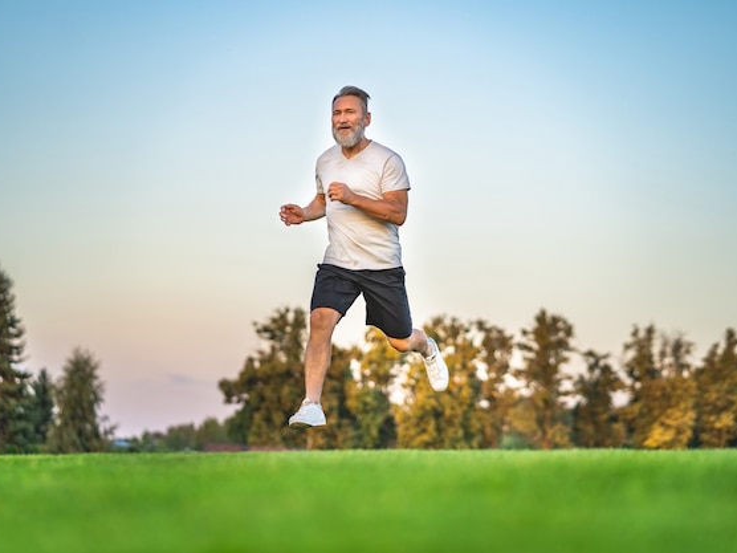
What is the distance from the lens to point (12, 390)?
5680 centimetres

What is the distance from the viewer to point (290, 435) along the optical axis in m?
56.0

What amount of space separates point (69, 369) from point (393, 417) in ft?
64.4

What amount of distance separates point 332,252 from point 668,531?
23.0 ft

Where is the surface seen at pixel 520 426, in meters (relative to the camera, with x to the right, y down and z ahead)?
(8.69, 8.58, 61.80)

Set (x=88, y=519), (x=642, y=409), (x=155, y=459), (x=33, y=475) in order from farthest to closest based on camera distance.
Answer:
1. (x=642, y=409)
2. (x=155, y=459)
3. (x=33, y=475)
4. (x=88, y=519)

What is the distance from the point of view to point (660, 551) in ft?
10.6

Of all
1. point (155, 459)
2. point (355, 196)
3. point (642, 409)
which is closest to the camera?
point (155, 459)

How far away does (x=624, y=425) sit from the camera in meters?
62.9

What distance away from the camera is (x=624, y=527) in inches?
141

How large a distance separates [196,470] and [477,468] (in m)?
1.61

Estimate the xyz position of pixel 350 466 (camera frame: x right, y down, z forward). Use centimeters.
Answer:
(-11, 116, 657)

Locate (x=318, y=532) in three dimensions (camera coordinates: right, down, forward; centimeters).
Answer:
(-15, 79, 334)

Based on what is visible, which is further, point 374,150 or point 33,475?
point 374,150

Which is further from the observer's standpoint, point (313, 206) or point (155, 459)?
point (313, 206)

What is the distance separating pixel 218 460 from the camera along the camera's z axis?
7503mm

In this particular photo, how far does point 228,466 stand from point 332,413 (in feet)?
165

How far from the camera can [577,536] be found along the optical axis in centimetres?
338

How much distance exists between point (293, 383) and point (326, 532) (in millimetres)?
54239

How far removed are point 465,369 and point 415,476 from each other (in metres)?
53.9

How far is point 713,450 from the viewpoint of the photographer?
33.9ft

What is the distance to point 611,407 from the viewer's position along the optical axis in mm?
63431

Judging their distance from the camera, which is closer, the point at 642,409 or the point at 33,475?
the point at 33,475
